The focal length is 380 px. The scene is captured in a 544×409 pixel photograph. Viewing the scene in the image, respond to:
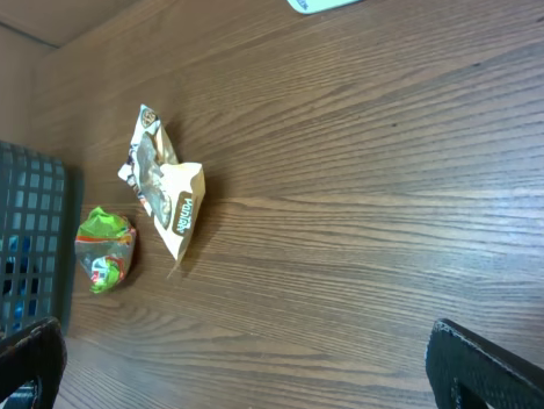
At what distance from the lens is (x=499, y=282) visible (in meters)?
0.314

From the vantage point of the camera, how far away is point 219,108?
1.696 feet

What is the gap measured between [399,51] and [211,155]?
10.34 inches

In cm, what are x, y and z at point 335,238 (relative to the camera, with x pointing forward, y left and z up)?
(39.8, -6.5, -3.5)

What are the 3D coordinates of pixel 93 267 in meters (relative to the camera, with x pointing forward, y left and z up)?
(0.535, 0.264, -0.093)

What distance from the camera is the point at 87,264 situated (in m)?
0.544

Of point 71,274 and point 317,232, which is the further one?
point 71,274

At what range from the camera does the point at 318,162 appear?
420 millimetres

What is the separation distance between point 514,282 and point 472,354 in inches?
10.83

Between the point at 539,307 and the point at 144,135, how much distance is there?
0.480 m

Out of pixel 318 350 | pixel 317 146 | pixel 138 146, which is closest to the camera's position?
pixel 318 350

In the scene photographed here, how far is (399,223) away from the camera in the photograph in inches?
14.30

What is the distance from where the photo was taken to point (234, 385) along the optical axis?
1.471 ft

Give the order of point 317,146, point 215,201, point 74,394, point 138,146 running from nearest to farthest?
point 317,146, point 215,201, point 138,146, point 74,394

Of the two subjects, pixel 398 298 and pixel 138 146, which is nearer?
pixel 398 298

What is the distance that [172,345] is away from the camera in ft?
1.690

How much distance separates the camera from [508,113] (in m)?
0.324

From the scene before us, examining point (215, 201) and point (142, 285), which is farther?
point (142, 285)

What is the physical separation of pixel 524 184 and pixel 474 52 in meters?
0.124

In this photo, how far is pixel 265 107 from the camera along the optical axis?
0.471 meters

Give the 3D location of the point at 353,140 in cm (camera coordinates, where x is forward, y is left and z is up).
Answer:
(40.0, -8.4, 6.7)

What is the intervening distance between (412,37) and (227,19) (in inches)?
10.67

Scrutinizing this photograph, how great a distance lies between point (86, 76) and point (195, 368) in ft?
2.049
